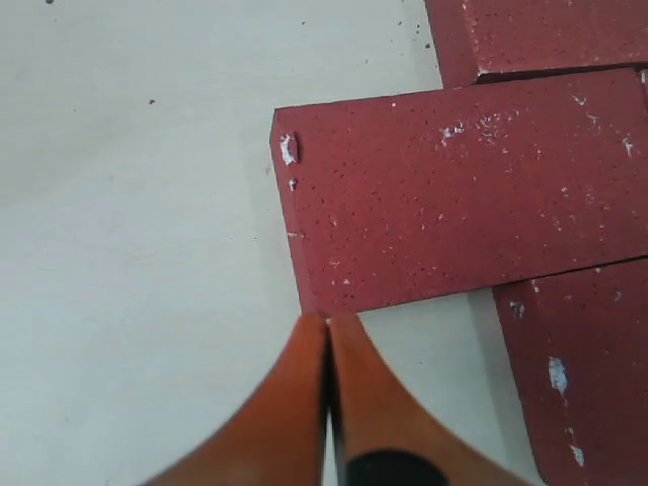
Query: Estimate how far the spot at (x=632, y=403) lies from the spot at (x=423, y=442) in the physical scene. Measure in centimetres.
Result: 26.8 cm
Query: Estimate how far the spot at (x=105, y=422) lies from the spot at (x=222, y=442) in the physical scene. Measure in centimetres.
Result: 24.6 cm
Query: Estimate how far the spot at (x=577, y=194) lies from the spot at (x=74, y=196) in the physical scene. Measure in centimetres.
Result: 30.3 cm
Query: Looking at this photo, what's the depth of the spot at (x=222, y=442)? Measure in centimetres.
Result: 6.8 cm
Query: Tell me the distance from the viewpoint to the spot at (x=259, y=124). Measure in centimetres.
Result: 33.2 cm
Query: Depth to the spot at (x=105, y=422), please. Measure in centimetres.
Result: 27.6 cm
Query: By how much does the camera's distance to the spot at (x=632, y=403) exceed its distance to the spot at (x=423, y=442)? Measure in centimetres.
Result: 20.7 cm
